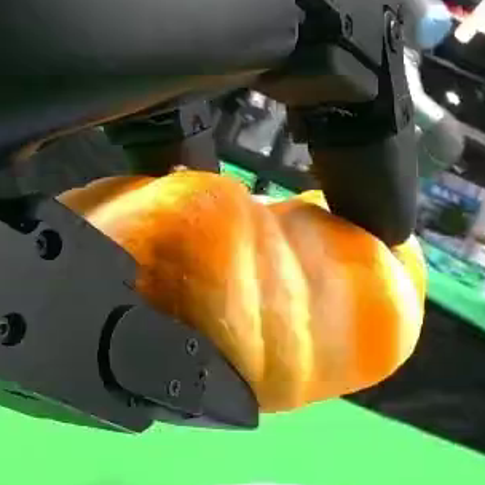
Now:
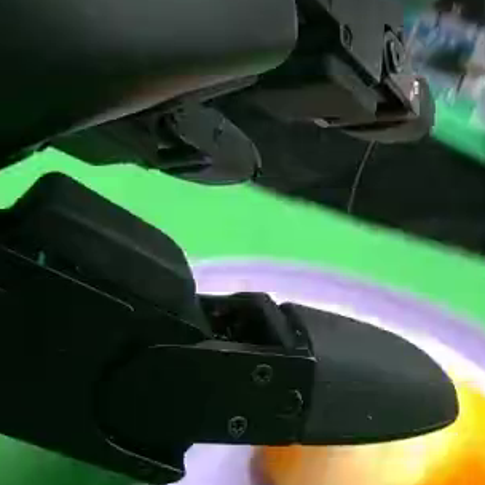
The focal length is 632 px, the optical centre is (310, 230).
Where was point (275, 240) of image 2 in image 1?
[284, 430]
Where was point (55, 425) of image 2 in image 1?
on the gripper
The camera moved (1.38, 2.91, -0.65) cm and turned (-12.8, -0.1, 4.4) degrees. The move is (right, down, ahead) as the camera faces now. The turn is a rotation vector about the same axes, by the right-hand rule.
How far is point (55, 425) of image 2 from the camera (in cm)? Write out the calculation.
Match in image 1: it moves with the camera, so can't triangulate
Estimated depth ≈ 8.8 cm
